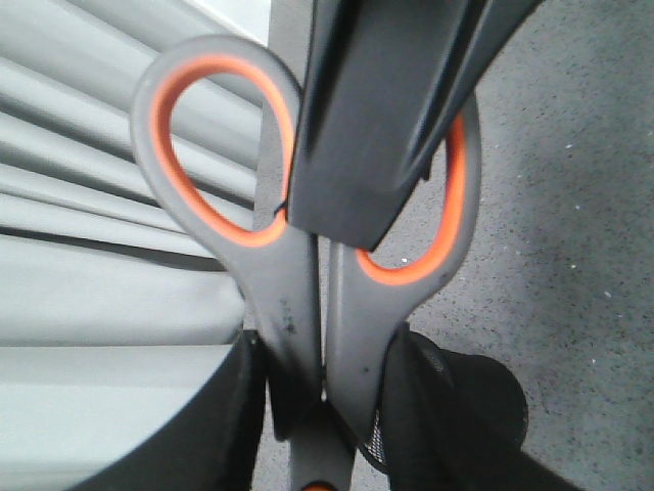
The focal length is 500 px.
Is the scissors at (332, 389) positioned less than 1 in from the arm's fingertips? yes
